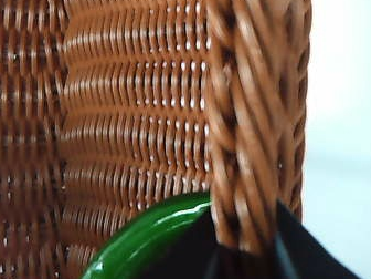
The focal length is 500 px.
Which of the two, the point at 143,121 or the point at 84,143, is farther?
the point at 84,143

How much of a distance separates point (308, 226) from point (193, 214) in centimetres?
22.9

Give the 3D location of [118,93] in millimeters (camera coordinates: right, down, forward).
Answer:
(-32, -22, 243)

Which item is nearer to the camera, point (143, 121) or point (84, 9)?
point (143, 121)

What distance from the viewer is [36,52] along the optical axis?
27.2cm

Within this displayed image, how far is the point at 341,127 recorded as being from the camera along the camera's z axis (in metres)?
0.368

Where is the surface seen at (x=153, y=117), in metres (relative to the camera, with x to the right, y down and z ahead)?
(-0.014, -0.010, 0.225)

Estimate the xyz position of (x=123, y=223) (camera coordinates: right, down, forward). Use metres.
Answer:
(-0.028, 0.038, 0.235)

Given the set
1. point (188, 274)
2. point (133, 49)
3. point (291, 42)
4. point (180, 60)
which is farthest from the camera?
point (133, 49)

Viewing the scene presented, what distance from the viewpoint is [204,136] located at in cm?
20.2

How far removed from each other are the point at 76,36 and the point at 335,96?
0.682ft

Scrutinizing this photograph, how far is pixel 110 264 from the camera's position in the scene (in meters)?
0.165

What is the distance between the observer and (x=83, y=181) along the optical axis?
262mm

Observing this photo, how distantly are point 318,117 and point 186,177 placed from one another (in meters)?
0.209

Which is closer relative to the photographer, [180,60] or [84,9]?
[180,60]

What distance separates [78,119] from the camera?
26.7 centimetres

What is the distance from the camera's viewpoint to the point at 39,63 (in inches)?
10.72

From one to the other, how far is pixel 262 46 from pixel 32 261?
205mm

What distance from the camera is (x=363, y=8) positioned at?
38.8 centimetres

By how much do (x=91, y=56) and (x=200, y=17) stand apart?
0.249ft

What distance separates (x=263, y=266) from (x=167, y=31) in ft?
0.457

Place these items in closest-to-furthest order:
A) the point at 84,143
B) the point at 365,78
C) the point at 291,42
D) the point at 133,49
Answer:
the point at 291,42 → the point at 133,49 → the point at 84,143 → the point at 365,78

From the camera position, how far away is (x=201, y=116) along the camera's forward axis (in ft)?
0.671
